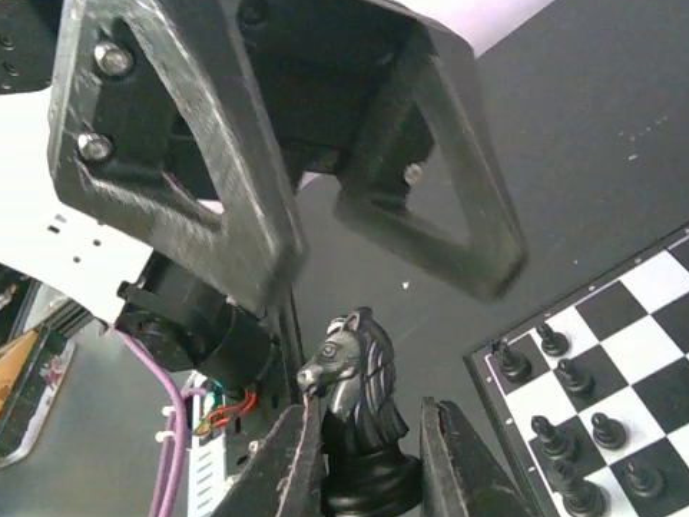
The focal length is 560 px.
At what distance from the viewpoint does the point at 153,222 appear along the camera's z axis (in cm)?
11.7

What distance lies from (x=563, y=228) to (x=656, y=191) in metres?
0.066

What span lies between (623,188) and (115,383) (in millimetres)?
582

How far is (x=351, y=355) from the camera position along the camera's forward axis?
0.088m

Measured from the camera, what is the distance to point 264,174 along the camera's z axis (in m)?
0.094

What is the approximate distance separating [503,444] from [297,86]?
9.73 inches

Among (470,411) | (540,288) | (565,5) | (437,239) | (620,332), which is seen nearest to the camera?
(437,239)

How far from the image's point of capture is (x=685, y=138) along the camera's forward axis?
0.389 meters

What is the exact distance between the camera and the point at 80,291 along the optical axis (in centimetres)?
40.5

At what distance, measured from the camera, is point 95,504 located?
1.798 feet

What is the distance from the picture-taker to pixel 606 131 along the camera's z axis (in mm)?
440

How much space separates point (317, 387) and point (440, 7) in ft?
2.190

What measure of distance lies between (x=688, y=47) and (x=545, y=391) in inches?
12.56

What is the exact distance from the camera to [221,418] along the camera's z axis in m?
0.490

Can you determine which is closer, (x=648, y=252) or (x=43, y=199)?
(x=648, y=252)

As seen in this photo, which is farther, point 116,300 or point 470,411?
point 116,300

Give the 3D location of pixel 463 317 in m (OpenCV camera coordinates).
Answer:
(0.088, 0.043, 0.413)

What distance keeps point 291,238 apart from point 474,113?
73mm

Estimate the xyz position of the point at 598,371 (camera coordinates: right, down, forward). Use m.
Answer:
(0.142, 0.063, 0.311)

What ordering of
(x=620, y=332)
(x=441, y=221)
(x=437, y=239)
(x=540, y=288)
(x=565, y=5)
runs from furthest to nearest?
(x=565, y=5) > (x=441, y=221) > (x=540, y=288) > (x=620, y=332) > (x=437, y=239)

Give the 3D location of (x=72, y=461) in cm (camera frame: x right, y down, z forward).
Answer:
(-29.8, 22.3, 62.3)

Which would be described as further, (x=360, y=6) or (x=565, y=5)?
(x=565, y=5)

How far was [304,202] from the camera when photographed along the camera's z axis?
0.668 m
